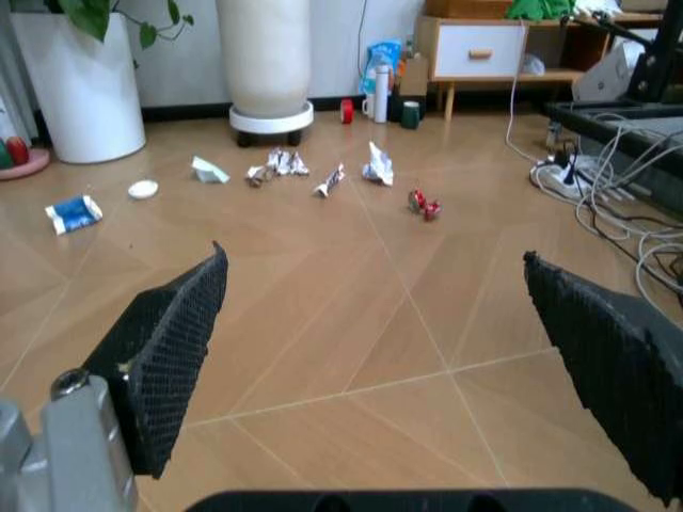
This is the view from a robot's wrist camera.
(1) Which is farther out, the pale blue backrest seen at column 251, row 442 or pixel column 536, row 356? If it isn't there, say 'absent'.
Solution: absent
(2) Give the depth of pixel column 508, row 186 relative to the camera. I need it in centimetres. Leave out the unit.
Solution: 126.4
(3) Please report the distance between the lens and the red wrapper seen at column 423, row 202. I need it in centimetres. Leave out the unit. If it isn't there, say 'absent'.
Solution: 107.6
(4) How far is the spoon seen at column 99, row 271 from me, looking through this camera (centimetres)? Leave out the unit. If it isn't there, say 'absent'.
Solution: absent
